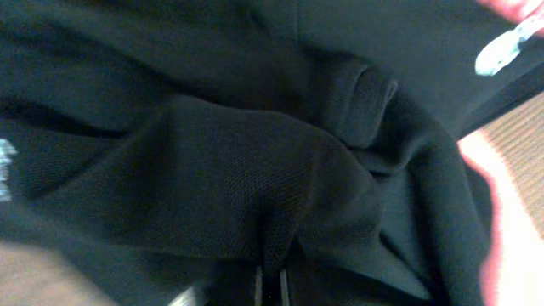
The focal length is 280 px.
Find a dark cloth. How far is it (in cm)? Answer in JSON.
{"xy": [172, 179], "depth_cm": 12.9}
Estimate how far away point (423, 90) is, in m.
0.179
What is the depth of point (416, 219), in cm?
16.6
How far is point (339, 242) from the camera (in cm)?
12.7
